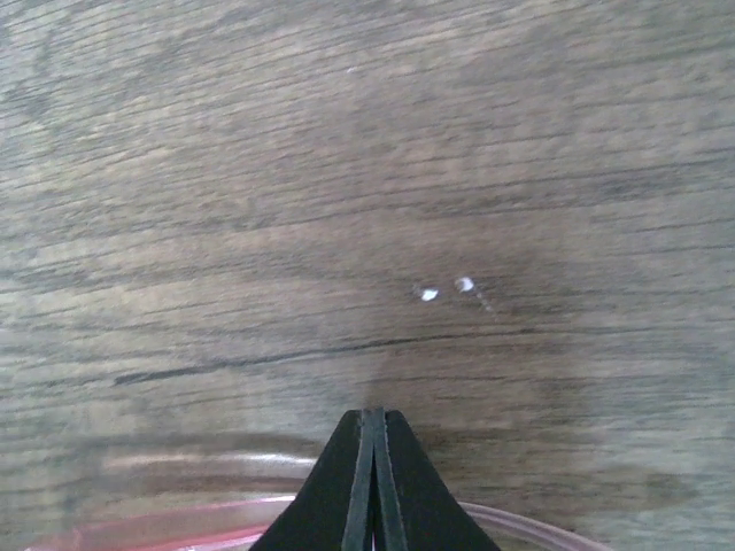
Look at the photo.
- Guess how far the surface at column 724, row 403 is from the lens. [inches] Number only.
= 3.3
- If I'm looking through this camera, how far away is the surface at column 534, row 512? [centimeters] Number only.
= 9.2
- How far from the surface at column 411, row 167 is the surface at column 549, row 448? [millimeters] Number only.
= 65
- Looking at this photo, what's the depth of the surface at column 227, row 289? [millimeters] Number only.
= 106
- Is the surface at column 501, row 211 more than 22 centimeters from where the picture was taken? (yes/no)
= No
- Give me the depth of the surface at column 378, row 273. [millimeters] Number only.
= 98
